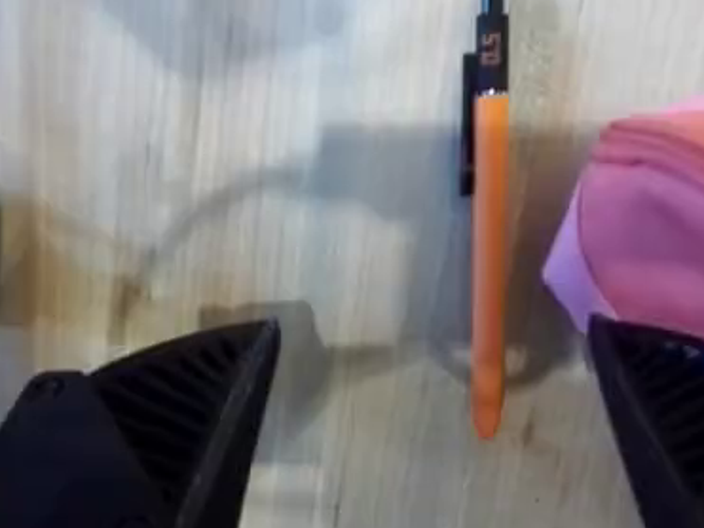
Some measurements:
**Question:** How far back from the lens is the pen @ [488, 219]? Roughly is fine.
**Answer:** Around 22cm.

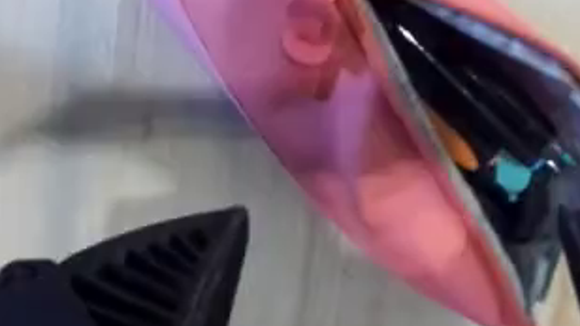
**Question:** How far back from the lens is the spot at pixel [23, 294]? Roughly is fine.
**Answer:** Around 17cm.

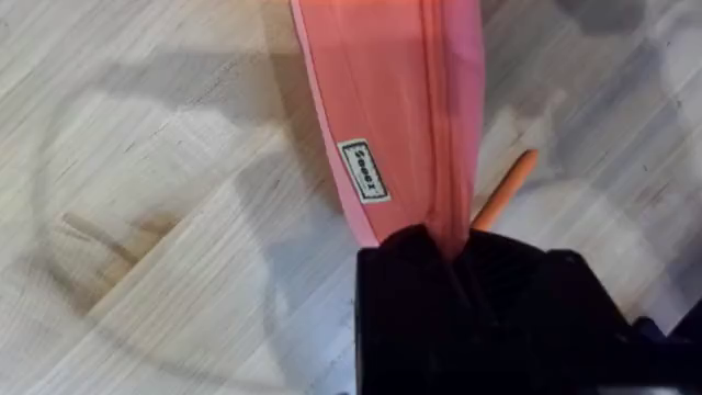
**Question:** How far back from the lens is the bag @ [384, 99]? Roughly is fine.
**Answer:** Around 18cm.

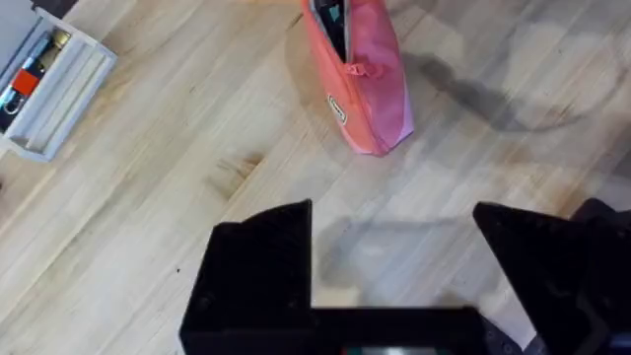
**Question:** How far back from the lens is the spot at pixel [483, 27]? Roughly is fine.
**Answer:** Around 44cm.

